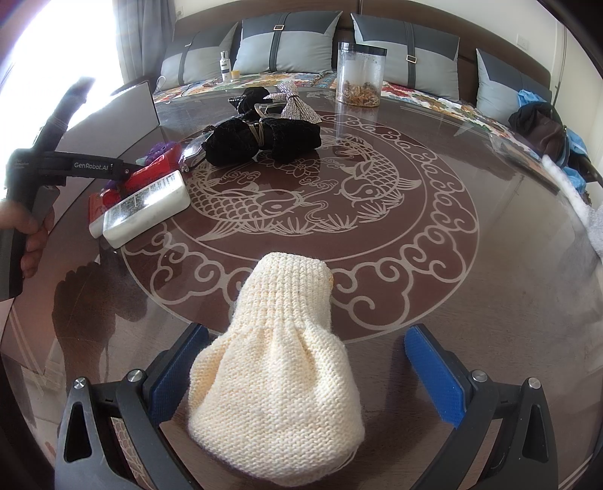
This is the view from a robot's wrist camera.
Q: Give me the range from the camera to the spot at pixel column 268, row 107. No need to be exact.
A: Roughly 0.22 meters from the viewpoint.
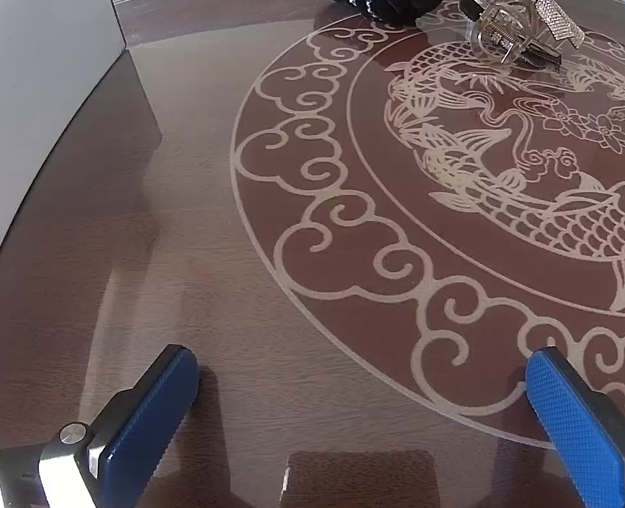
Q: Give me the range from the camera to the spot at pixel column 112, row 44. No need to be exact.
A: Roughly 0.24 meters from the viewpoint.
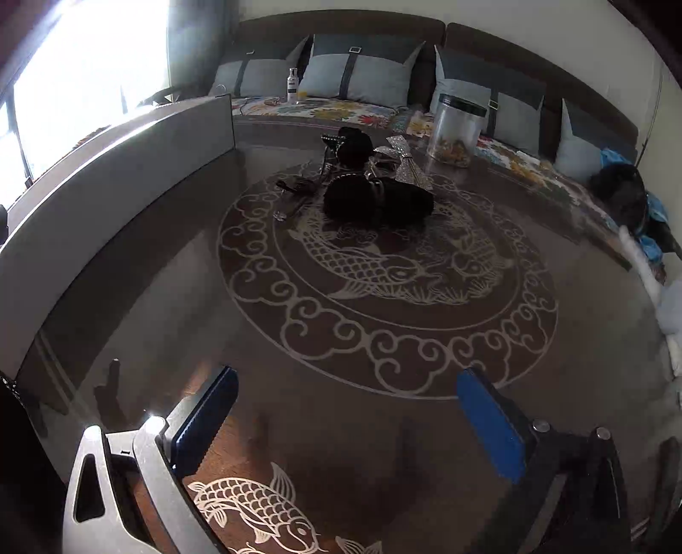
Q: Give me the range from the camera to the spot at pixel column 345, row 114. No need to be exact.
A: Roughly 0.78 meters from the viewpoint.
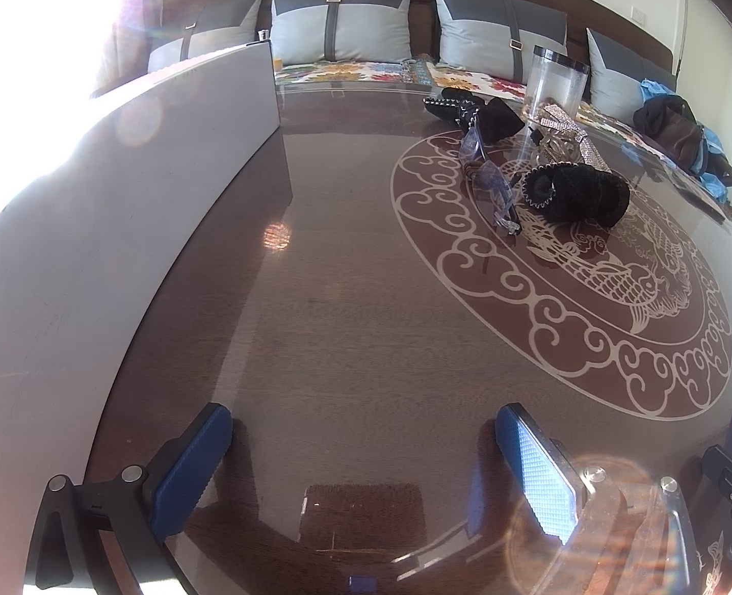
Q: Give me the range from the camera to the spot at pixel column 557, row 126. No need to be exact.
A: Roughly 0.21 meters from the viewpoint.
